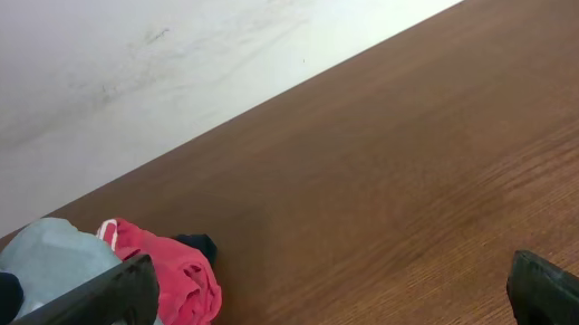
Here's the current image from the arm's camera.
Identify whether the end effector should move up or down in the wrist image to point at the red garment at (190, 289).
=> Down
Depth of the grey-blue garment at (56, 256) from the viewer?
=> 9.0 in
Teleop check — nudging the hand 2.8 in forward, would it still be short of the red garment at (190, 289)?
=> Yes
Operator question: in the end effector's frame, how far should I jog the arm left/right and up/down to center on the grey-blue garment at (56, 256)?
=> Left by 7.0 in; down by 3.7 in
